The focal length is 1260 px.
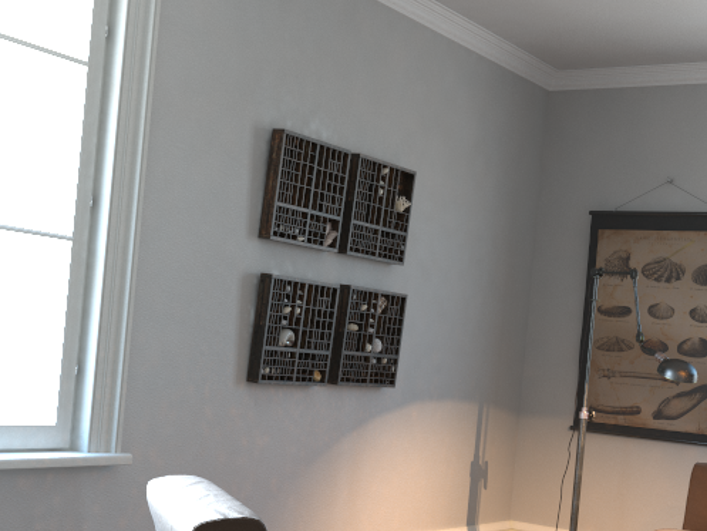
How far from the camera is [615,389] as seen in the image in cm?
648

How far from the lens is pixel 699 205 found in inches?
252

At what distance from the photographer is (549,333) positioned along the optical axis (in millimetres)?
6740

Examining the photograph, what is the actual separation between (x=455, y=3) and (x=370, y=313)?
145 centimetres

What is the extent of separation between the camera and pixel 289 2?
16.0 ft

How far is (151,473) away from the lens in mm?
4283

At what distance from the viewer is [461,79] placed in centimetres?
606

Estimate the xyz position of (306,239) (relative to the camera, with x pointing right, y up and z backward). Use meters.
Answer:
(-0.18, 0.10, -4.93)

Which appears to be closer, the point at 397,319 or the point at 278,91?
the point at 278,91

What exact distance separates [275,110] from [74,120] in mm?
911

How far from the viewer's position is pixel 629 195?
659 cm

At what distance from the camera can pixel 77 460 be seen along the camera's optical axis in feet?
12.7

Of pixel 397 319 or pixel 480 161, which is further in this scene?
pixel 480 161

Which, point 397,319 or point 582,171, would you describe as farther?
point 582,171

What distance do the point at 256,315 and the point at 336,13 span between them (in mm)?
1297

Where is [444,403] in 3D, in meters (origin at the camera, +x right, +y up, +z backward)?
(0.43, -0.66, -6.07)

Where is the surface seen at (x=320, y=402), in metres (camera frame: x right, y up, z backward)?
(-0.13, -0.56, -5.16)

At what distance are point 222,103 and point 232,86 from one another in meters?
0.08

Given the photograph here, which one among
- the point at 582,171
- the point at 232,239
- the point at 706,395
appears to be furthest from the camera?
the point at 582,171

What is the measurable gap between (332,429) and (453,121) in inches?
65.0

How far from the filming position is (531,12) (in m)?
5.73

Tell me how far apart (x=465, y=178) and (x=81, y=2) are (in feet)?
8.08

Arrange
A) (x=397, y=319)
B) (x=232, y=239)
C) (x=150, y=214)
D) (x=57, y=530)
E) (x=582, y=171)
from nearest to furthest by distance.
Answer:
1. (x=57, y=530)
2. (x=150, y=214)
3. (x=232, y=239)
4. (x=397, y=319)
5. (x=582, y=171)
